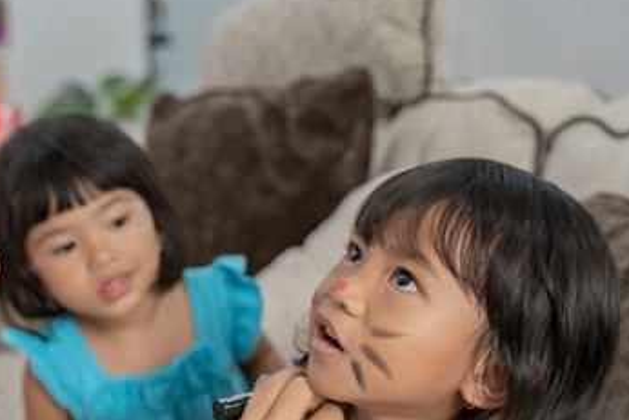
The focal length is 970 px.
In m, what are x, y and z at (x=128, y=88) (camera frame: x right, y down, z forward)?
(-0.82, -0.54, 4.26)

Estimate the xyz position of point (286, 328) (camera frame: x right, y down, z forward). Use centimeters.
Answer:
(-4, 16, 130)

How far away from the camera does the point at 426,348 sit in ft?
2.48

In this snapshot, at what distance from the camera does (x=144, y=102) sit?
4.14 metres

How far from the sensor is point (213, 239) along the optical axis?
1656 millimetres

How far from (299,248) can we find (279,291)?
8.4 inches

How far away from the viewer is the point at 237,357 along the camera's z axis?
125cm

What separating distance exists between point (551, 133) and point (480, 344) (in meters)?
0.69

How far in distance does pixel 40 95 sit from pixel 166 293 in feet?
12.3

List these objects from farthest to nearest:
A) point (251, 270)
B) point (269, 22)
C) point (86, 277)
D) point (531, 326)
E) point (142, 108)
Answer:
point (142, 108), point (269, 22), point (251, 270), point (86, 277), point (531, 326)

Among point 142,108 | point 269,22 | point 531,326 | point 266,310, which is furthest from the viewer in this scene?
point 142,108

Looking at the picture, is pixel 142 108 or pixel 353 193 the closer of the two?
pixel 353 193

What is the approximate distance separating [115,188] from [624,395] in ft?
1.97

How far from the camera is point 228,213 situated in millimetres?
1659

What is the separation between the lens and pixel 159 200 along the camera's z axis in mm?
1219

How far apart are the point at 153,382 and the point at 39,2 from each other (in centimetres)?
389

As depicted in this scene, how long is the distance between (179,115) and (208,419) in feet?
2.47

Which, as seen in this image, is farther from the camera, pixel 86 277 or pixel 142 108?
pixel 142 108

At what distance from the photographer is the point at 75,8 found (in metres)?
4.77

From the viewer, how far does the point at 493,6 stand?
217 cm

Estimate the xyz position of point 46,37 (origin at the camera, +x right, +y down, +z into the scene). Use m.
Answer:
(-1.32, -0.85, 4.74)

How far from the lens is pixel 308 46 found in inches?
74.0

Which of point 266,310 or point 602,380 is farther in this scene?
point 266,310
